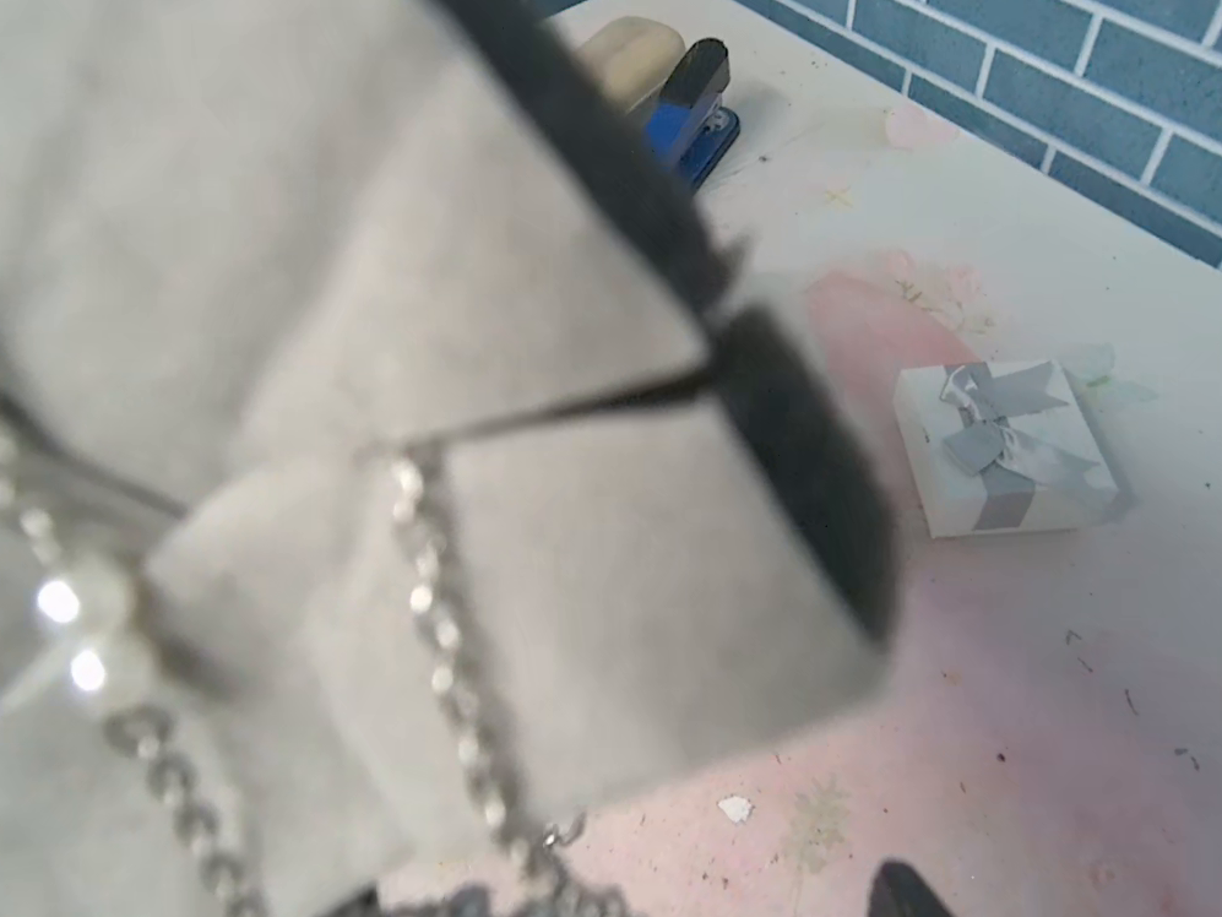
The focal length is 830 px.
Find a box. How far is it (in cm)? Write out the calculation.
Position in the image: (1013, 471)
Edge pixels: (909, 456), (1094, 438)
Apparent size = √((1094 - 909)² + (456 - 438)²) = 186 px
True size ≈ 8.1 cm
Depth = focal length · true size / apparent size = 830 · 8.1 / 186 = 36.1 cm
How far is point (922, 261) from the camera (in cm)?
50.0
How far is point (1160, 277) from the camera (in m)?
0.48
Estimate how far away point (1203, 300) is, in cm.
46.2
